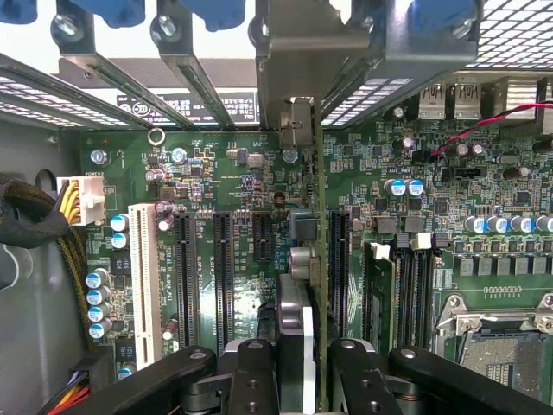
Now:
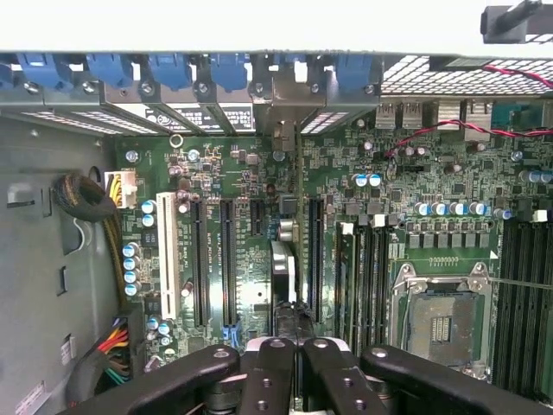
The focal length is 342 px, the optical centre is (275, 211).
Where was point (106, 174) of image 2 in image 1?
[59, 180]
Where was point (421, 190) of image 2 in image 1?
[473, 200]
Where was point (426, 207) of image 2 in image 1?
[483, 223]
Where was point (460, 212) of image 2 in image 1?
[528, 228]
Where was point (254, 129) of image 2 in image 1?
[258, 121]
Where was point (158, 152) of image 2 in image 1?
[133, 151]
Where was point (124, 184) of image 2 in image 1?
[84, 193]
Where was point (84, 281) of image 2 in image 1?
[25, 326]
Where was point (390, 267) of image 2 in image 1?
[433, 300]
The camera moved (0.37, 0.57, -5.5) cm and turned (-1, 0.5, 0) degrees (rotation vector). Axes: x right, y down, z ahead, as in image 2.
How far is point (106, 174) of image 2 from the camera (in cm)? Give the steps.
Match in image 1: (59, 180)
Lens distortion: small
With the camera's turn undone = (59, 180) rotated by (1, -0.5, 0) degrees = (54, 174)
Parallax in x = 54 − 106 = -52 px
Pixels from centre = 54 − 275 = -221 px
Depth = (focal length × move right − pixels from centre × move ahead) / parallax = (342 × 0.37 − (-221) × (-5.5)) / (-52) = (126.54 − 1215.5) / (-52) = -1088.96 / (-52) = 20.9 cm
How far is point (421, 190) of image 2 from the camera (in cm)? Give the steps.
Match in image 1: (473, 200)
Lens distortion: small
With the camera's turn undone = (473, 200) rotated by (1, -0.5, 0) degrees = (469, 194)
Parallax in x = 469 − 421 = 48 px
Pixels from centre = 469 − 275 = 194 px
Depth = (focal length × move right − pixels from centre × move ahead) / parallax = (342 × 0.37 − 194 × (-5.5)) / 48 = (126.54 − (-1067)) / 48 = 1193.54 / 48 = 24.9 cm
